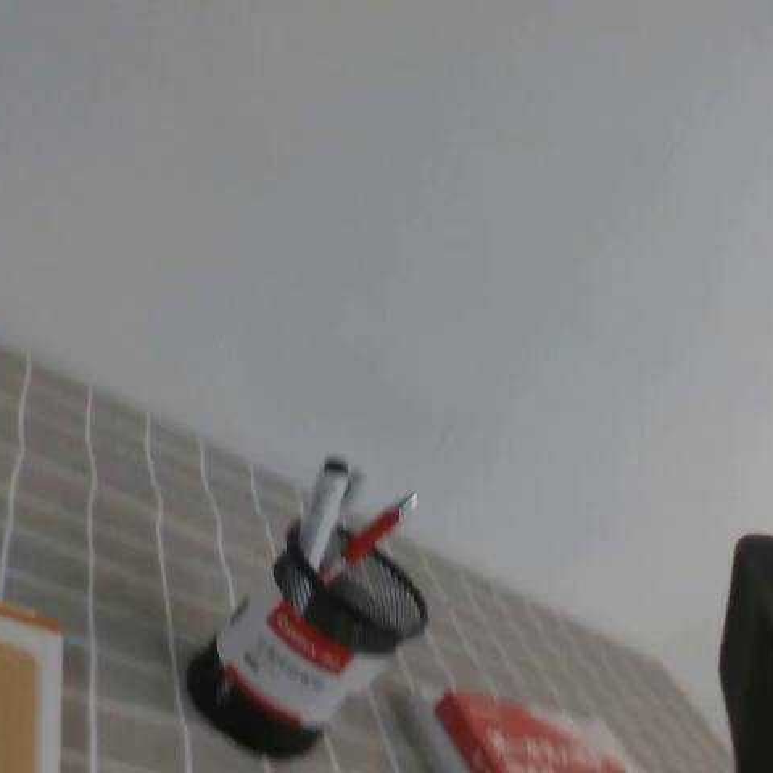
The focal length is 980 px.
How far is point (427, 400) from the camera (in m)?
0.895
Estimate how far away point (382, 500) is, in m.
0.924
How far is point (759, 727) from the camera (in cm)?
10.4
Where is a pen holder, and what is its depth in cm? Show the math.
Pixel: (292, 653)
Opposite edges: (235, 739), (378, 551)
Size in pixels = sqrt((378 - 235)^2 + (739 - 551)^2) = 236 px
True size ≈ 11.9 cm
Distance = focal length * true size / size in pixels = 980 * 11.9 / 236 = 49.4 cm
